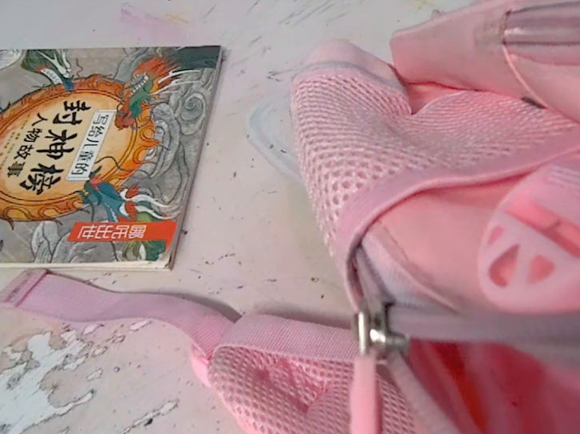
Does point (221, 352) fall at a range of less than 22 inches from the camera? Yes
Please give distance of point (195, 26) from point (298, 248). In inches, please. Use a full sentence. The estimated distance from point (298, 248) to point (195, 26) is 8.4 inches.
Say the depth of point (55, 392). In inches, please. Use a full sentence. Measured from the camera, point (55, 392) is 11.2 inches away.
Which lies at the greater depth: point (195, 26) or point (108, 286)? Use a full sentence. From the camera's viewpoint, the farther of point (195, 26) and point (108, 286) is point (195, 26).
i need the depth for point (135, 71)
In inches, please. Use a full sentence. The range from the camera to point (135, 71) is 15.8 inches.
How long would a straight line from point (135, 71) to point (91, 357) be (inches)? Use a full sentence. Point (135, 71) and point (91, 357) are 7.8 inches apart.
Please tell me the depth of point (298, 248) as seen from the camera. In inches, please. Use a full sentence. The depth of point (298, 248) is 12.1 inches.
